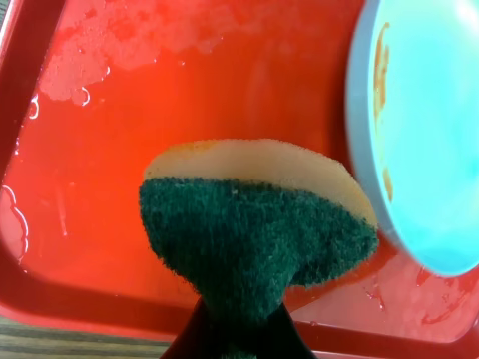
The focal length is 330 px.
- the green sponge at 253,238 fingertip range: 3.4 cm.
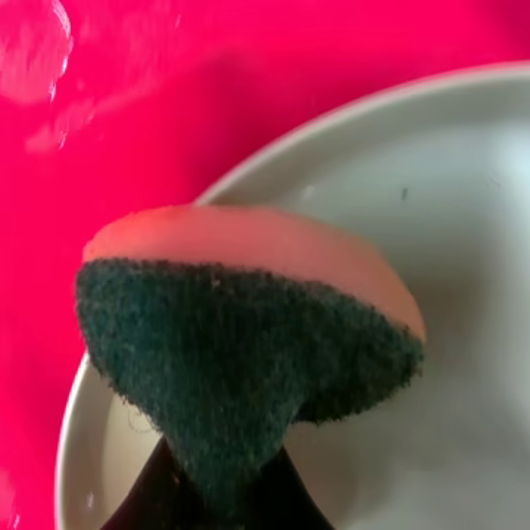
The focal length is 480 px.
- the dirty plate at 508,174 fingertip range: 8.0 cm.
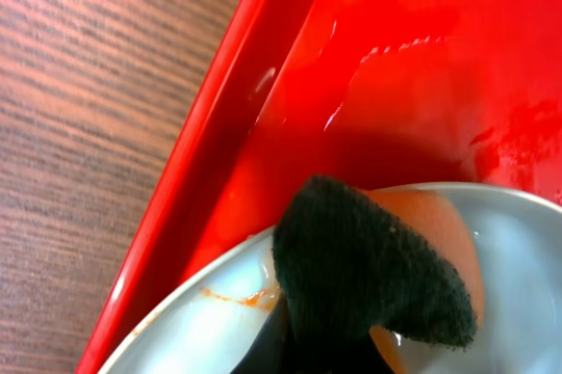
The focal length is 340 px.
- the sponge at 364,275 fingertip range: 3.3 cm.
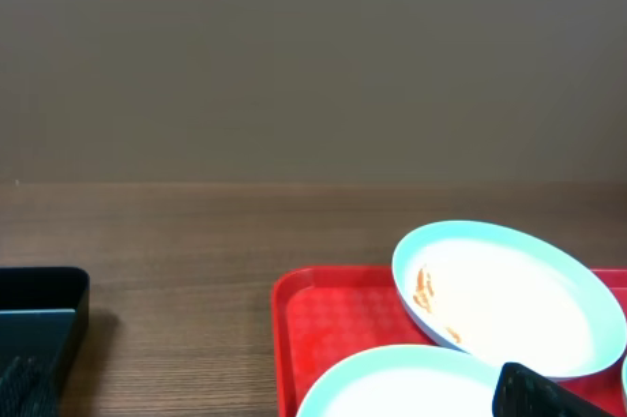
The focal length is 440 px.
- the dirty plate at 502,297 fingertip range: 37.4 cm.
